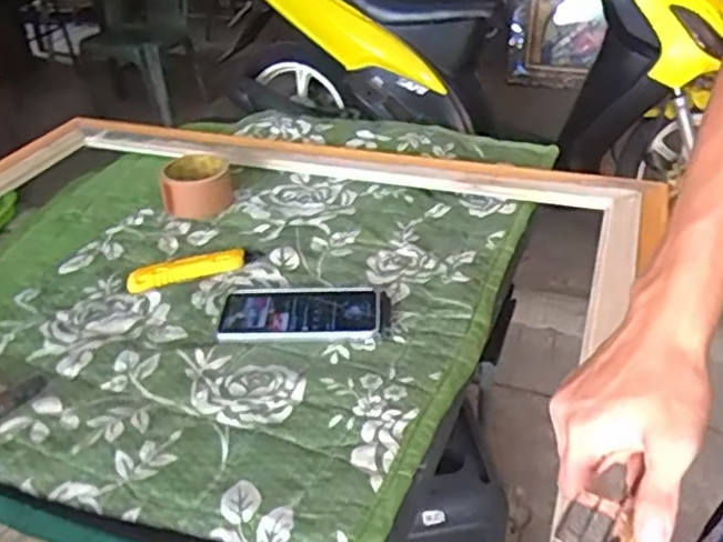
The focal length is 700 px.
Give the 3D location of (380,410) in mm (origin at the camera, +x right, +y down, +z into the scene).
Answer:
(16, 119, 601)

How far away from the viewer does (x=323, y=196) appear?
3.070 feet

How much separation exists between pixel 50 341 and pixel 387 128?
0.601m

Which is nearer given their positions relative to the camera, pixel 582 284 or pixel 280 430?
pixel 280 430

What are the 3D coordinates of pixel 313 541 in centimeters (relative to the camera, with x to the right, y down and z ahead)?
(-3.3, 18.9, 49.3)

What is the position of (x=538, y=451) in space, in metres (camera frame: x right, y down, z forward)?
(0.390, 0.398, 1.556)

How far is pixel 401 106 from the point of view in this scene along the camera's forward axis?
214.7 centimetres

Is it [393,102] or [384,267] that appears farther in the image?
[393,102]

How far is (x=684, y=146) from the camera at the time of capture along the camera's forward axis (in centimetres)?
203.9

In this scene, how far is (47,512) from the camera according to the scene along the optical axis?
53.0 centimetres

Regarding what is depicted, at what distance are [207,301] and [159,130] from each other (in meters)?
0.462

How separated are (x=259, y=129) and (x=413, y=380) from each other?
2.030 feet

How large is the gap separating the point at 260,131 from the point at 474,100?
1217mm

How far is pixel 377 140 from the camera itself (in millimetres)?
1059

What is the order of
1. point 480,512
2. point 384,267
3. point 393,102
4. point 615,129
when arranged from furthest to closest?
point 393,102 → point 615,129 → point 480,512 → point 384,267

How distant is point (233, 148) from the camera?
104.0 cm

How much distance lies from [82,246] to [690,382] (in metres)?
0.714

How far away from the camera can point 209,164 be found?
3.102 ft

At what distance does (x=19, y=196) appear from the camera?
98.2 centimetres

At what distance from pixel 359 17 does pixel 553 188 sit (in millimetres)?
1518

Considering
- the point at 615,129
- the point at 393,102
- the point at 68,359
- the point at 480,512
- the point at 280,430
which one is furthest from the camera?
the point at 393,102

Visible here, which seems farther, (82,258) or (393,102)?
(393,102)

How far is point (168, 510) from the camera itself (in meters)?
0.526
